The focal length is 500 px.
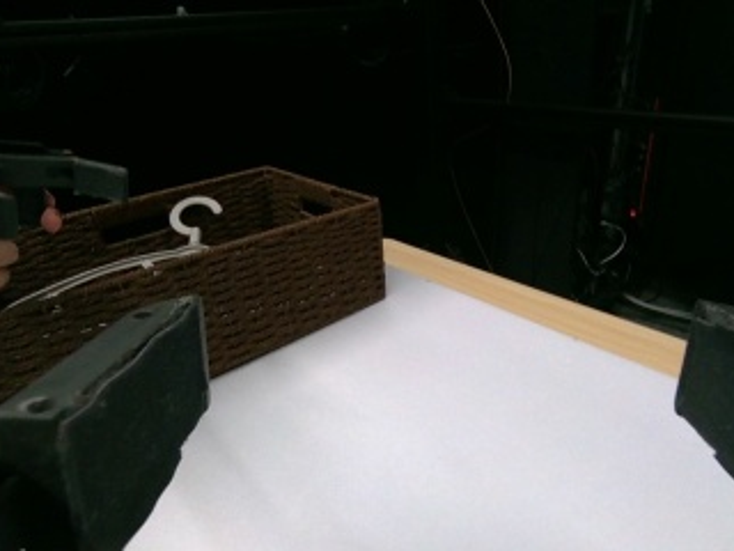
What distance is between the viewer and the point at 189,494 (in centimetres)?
35.7

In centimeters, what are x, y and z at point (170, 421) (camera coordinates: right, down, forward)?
(-3.2, 2.4, 8.3)

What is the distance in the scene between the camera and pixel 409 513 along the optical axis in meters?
0.322

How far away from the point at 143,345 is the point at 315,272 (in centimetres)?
43.5

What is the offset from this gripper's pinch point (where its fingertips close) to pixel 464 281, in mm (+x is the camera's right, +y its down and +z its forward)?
(114, -1, 537)

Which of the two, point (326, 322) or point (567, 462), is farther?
point (326, 322)

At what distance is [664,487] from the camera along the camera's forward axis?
1.036ft

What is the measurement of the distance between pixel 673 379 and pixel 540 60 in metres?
1.134

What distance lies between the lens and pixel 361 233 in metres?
0.535

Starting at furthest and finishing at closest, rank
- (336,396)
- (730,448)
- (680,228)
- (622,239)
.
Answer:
(622,239), (680,228), (336,396), (730,448)

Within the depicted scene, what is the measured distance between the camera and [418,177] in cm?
143.0

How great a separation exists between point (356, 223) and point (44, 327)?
0.945 feet

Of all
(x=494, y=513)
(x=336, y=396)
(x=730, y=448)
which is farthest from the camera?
(x=336, y=396)

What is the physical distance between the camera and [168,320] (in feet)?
0.274

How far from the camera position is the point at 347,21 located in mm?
1098

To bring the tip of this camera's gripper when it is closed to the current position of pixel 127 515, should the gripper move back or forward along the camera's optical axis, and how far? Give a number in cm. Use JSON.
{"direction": "back", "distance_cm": 4.1}

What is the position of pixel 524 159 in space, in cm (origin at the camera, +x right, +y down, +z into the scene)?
(47.2, -34.7, 147.0)

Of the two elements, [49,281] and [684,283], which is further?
[684,283]

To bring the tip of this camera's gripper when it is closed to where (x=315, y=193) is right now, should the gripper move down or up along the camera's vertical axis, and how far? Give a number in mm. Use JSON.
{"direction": "up", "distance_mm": 112}

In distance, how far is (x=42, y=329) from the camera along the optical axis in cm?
38.0

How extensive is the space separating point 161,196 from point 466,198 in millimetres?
1161

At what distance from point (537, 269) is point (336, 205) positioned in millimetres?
1141

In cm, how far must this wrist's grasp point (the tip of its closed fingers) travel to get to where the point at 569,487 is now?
28.0

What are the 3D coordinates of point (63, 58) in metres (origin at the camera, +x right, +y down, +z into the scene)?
(-0.508, -0.364, 0.854)

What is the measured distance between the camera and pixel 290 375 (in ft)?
1.545

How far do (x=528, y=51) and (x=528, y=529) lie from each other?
1316mm
